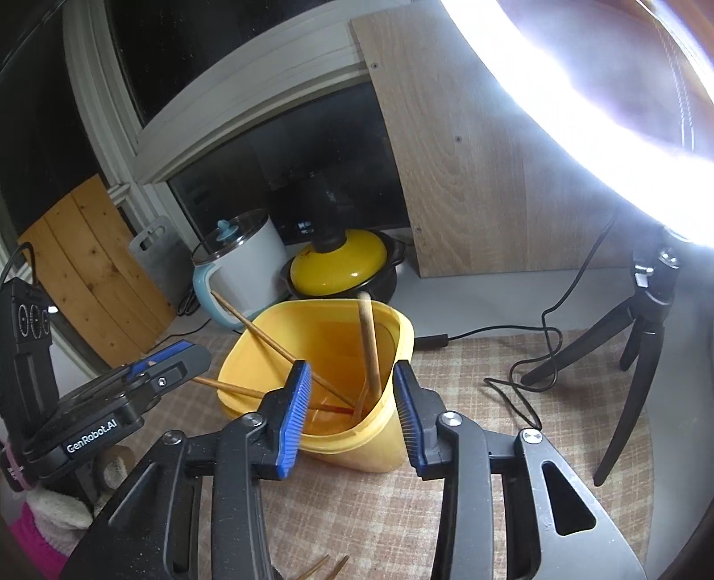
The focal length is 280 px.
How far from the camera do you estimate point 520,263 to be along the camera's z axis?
35.4 centimetres

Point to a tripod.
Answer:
[638,335]

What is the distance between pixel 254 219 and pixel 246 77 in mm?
258

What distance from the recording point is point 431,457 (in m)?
0.063

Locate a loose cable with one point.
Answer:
(537, 362)

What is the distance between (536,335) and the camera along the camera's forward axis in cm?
27.6

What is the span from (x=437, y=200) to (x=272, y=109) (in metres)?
0.314

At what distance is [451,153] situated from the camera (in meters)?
0.299

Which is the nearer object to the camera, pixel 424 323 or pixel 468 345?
pixel 468 345

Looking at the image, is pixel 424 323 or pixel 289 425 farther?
pixel 424 323

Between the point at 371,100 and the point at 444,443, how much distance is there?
464mm

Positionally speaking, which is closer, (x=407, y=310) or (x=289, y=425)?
(x=289, y=425)

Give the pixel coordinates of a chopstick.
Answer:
(369, 339)

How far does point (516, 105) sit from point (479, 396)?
1.129ft

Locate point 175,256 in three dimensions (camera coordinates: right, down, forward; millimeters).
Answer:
(-475, -108, 626)

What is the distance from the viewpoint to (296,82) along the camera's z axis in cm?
31.1

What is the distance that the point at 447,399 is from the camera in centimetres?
26.4

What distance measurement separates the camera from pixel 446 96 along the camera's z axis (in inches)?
10.05

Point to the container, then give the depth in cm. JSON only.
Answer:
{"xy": [379, 451], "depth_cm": 17.4}

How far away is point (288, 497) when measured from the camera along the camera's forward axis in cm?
22.8

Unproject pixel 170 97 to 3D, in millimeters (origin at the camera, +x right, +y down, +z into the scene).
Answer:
(-381, -418, 366)
